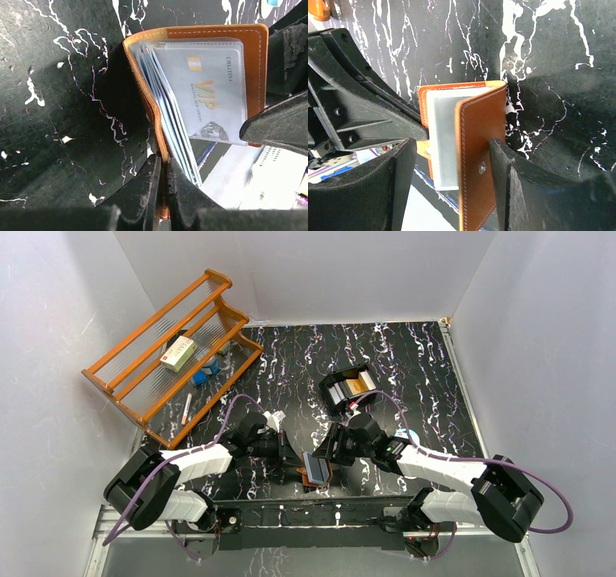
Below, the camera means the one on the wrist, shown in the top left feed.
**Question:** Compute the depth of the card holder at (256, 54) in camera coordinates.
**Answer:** 0.147 metres

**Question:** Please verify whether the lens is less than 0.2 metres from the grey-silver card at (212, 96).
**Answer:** yes

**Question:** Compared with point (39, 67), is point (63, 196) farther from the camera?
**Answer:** yes

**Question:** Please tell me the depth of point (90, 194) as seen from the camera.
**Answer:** 0.184 metres

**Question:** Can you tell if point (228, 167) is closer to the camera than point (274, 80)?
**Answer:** no

